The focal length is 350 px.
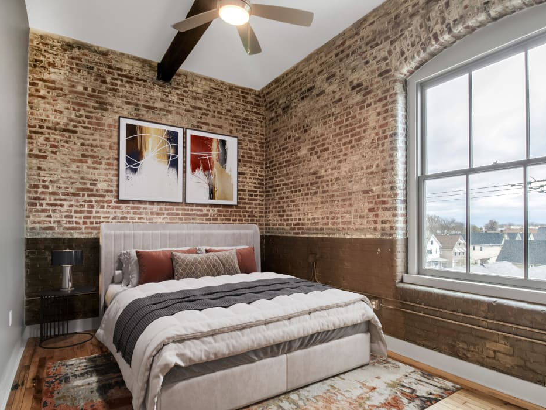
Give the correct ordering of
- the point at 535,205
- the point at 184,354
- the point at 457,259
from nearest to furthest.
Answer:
1. the point at 184,354
2. the point at 535,205
3. the point at 457,259

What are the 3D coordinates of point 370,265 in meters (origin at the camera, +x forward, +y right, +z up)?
(4.01, 1.14, -0.70)

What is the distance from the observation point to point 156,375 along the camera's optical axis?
2.24m

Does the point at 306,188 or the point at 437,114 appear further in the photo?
the point at 306,188

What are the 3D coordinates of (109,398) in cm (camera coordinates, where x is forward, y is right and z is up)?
(276, -125, -148)

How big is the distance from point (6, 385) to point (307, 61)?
16.1 ft

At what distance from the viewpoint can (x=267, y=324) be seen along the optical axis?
275 centimetres

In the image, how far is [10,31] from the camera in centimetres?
314

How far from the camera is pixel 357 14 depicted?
409 centimetres

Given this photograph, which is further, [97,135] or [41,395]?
[97,135]

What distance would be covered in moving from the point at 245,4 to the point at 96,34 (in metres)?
2.78

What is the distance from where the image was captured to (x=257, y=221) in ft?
19.8

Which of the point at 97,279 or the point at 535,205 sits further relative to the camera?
the point at 97,279

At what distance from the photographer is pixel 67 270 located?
168 inches

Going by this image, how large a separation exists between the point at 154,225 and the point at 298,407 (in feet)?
10.6

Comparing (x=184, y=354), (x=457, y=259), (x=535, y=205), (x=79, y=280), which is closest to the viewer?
(x=184, y=354)

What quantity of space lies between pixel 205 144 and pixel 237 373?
3765 mm

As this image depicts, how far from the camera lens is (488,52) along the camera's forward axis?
314 centimetres

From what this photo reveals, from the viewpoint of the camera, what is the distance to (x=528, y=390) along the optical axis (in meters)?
2.60

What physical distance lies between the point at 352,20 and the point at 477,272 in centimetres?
320

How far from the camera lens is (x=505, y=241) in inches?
117

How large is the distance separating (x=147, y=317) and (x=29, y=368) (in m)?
1.53

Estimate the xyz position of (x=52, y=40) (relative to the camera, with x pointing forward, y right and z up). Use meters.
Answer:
(4.58, -2.77, 2.07)
